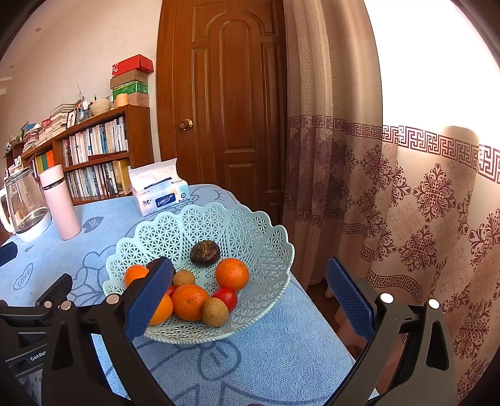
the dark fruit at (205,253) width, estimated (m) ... 0.040
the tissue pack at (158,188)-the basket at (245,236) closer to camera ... basket
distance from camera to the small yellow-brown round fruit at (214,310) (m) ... 0.148
